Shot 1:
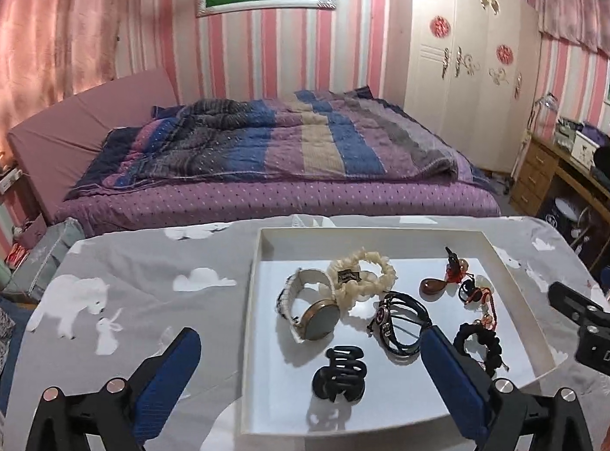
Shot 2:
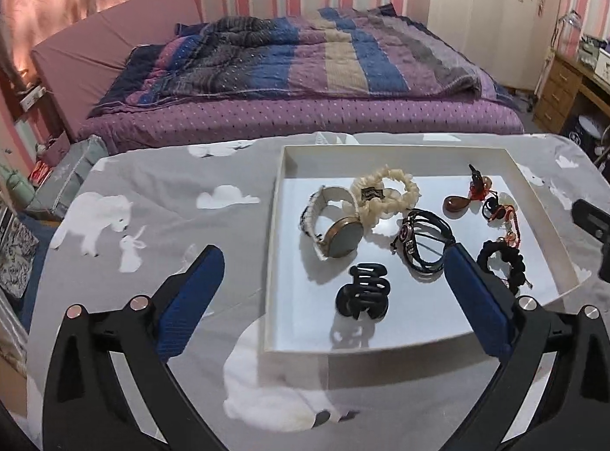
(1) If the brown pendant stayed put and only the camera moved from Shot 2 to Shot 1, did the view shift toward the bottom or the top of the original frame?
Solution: the top
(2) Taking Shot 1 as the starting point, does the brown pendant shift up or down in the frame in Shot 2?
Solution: up
